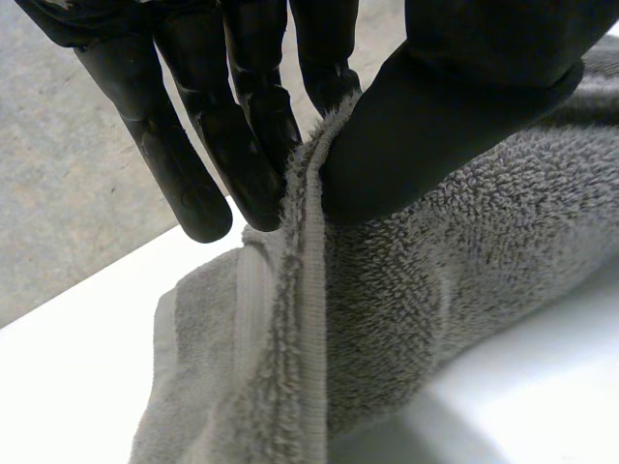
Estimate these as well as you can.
point <21, 84> z-depth = 514 millimeters.
point <21, 84> to point <29, 30> straight line = 71 millimeters.
sensor-to-point <128, 235> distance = 619 millimeters.
direct distance point <153, 275>–point <361, 15> = 576 millimeters.
depth of point <19, 126> = 524 millimeters.
point <19, 126> distance from point <50, 78> = 79 millimeters.
